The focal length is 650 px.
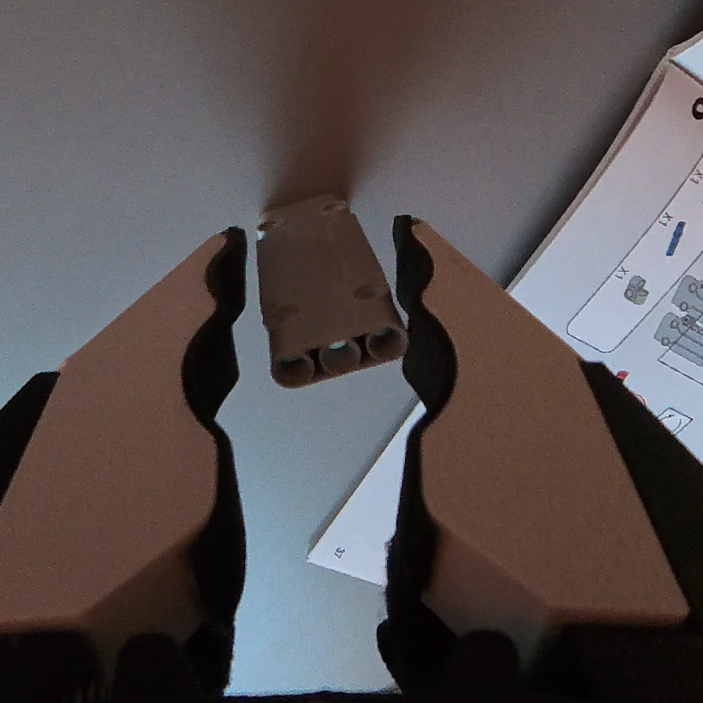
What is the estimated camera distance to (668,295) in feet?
0.620

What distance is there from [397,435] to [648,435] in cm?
12.5

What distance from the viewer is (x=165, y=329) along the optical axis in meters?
0.101

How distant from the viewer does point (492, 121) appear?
0.163m

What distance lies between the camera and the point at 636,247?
180 mm

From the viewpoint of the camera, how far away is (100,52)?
142 mm

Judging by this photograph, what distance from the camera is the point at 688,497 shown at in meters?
0.078

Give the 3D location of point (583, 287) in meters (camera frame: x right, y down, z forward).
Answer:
(0.065, -0.019, 0.185)

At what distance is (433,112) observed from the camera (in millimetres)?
160

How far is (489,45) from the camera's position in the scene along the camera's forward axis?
0.154 m

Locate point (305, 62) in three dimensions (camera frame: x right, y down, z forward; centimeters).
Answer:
(-1.1, -7.0, 14.9)

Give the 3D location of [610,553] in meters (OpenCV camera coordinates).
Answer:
(0.027, 0.020, 0.072)

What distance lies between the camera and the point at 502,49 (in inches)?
6.10
